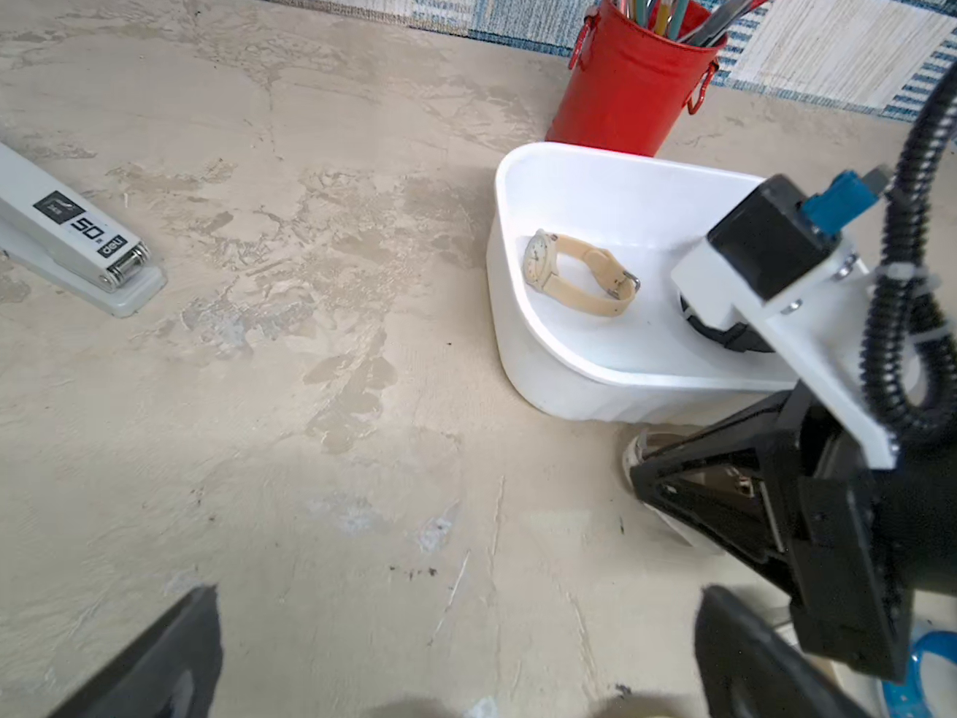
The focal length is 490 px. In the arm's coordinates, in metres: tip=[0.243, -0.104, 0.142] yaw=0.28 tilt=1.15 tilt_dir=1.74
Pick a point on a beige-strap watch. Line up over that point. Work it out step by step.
Beige-strap watch: pixel (578, 275)
Where the gripper would land: (388, 673)
Gap right in the picture: about 0.109 m
Gap up in the picture: about 0.213 m
Picture right, in the arm's axes = (cos(yaw), sin(yaw)) = (cos(0.28), sin(0.28)) = (0.961, 0.276)
Picture up, in the arm's axes = (-sin(yaw), cos(yaw)) = (-0.276, 0.961)
Move = gap right * picture right + gap up * picture up = 0.109 * (0.961, 0.276) + 0.213 * (-0.276, 0.961) = (0.046, 0.235) m
Target = tip + move = (0.243, -0.104) + (0.046, 0.235) = (0.289, 0.131) m
Distance to move = sqrt(0.046^2 + 0.235^2) = 0.239 m
Lined up to begin with (within 0.02 m)? 0.239 >= 0.02, so no
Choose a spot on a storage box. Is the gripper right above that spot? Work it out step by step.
Storage box: pixel (542, 360)
Where the gripper would land: (388, 673)
Gap right in the picture: about 0.057 m
Gap up in the picture: about 0.113 m
Picture right, in the arm's axes = (cos(yaw), sin(yaw)) = (cos(0.28), sin(0.28)) = (0.961, 0.276)
Picture up, in the arm's axes = (-sin(yaw), cos(yaw)) = (-0.276, 0.961)
Move = gap right * picture right + gap up * picture up = 0.057 * (0.961, 0.276) + 0.113 * (-0.276, 0.961) = (0.024, 0.124) m
Target = tip + move = (0.243, -0.104) + (0.024, 0.124) = (0.267, 0.020) m
Distance to move = sqrt(0.024^2 + 0.124^2) = 0.126 m
Lined up (within 0.02 m)? 0.126 >= 0.02, so no
